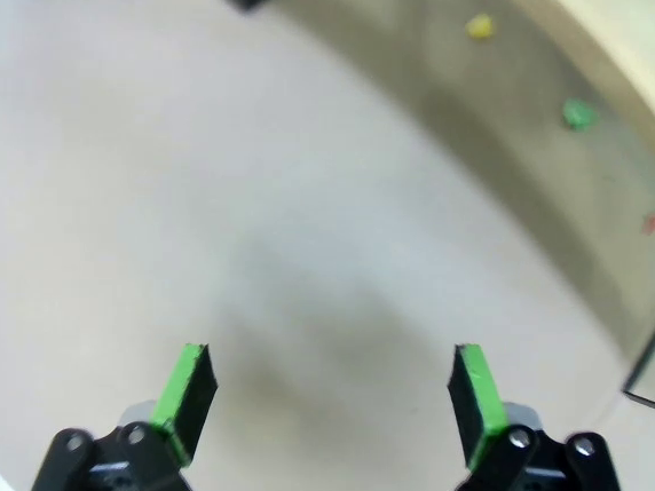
How far into the scene is the spot at pixel (286, 89), counting from the camera? (in cm) Approximately 24.9 centimeters.
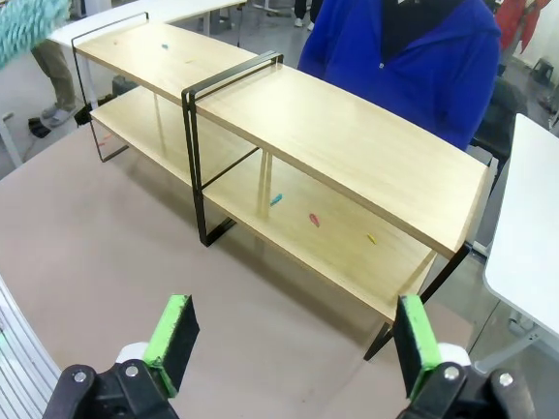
How far into the scene is the spot at pixel (280, 198), counting from the camera? (in cm) Approximately 61.7 centimeters.
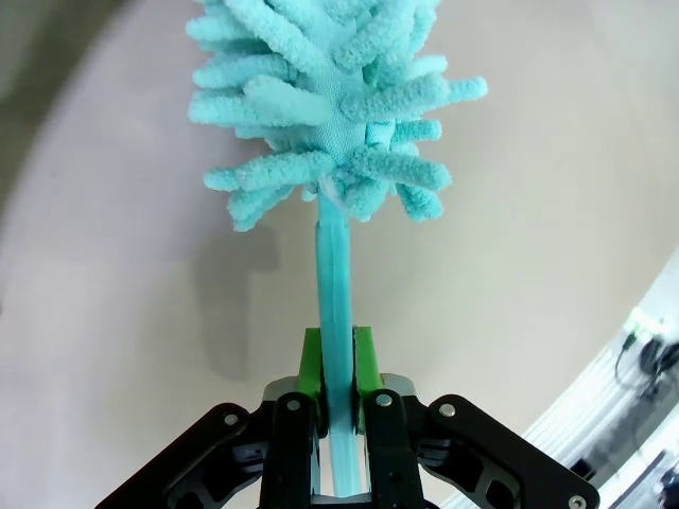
How far into the scene is the spot at pixel (639, 193), counting from the camera? (in cm) Approximately 22.4 centimeters.
